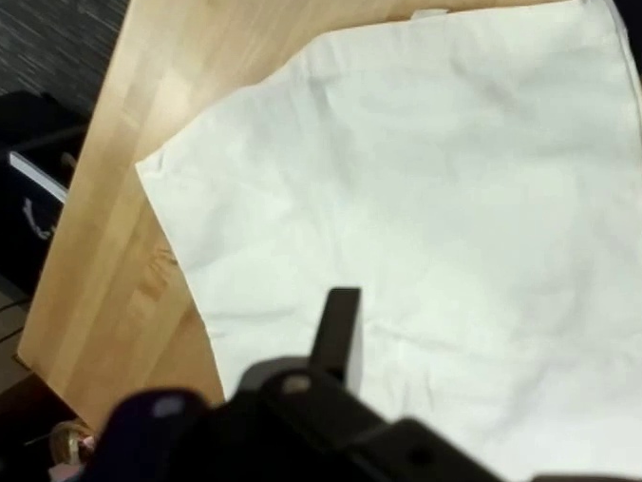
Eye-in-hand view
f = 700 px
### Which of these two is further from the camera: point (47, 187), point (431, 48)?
Point (47, 187) is the more distant one.

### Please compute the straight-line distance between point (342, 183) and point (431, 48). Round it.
Looks like 12 cm.

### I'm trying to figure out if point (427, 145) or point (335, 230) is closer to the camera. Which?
The closer one is point (427, 145).

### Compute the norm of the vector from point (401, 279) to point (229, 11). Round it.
Straight line: 22 cm.

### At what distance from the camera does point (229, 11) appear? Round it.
The depth is 49 cm.

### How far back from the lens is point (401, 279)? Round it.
Looks like 50 cm.

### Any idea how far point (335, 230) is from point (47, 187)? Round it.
About 120 cm, straight-line.

